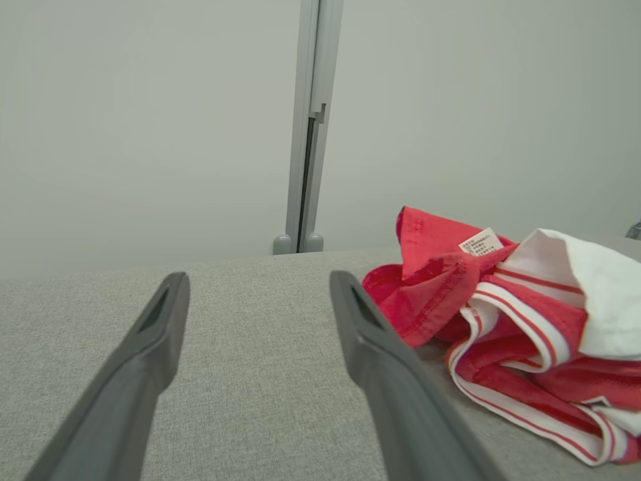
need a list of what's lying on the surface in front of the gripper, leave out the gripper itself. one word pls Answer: Clothing
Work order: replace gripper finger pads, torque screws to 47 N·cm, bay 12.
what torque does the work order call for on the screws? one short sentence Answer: The screws should be torqued to 47 N·cm.
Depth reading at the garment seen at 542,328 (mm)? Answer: 213 mm
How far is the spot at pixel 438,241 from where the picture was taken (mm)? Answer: 335 mm
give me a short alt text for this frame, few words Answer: Gripper facing crumpled clothing on a surface
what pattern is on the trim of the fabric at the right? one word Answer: Stripes
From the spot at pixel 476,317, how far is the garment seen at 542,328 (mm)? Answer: 33 mm
